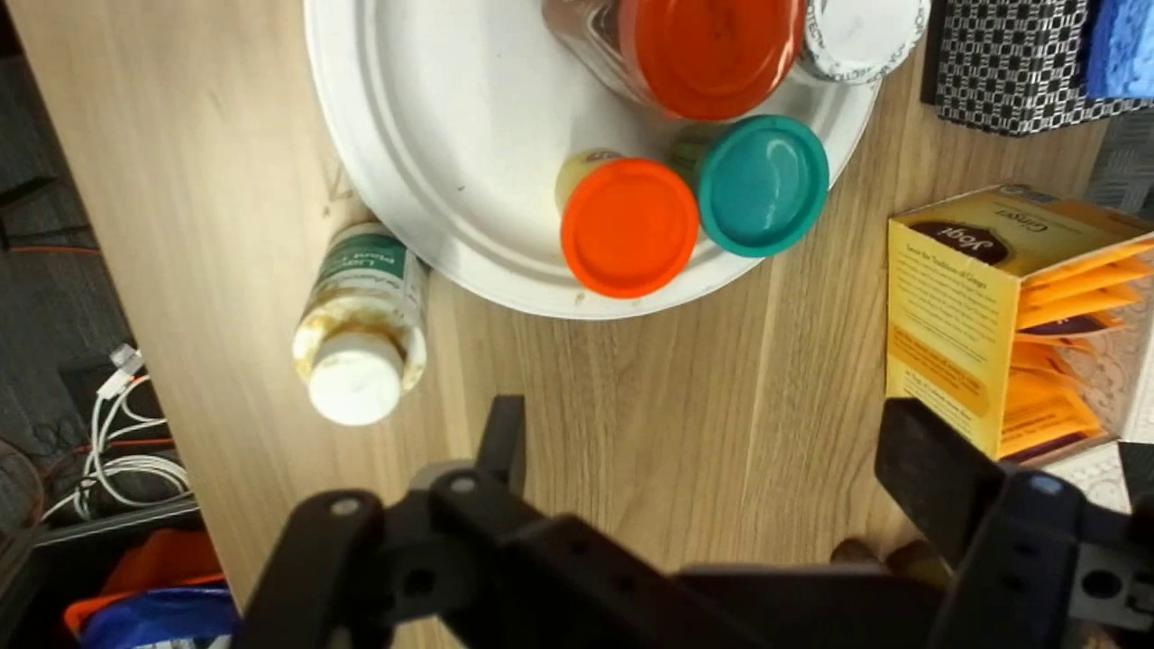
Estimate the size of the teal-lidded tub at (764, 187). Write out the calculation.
Real span ≈ 5.0 cm
Opposite edges: (761, 115), (761, 257)
Span in the image = 257 - 115 = 142 px
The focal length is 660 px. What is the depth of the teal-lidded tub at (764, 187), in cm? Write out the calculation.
Distance from the camera = focal length · real span / span in the image = 660 · 5.0 / 142 = 23.2 cm
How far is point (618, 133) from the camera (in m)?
0.273
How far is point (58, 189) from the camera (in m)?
1.191
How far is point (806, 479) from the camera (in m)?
0.394
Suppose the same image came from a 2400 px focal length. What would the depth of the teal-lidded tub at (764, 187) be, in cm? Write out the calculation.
Distance from the camera = focal length · real span / span in the image = 2400 · 5.0 / 142 = 84.5 cm
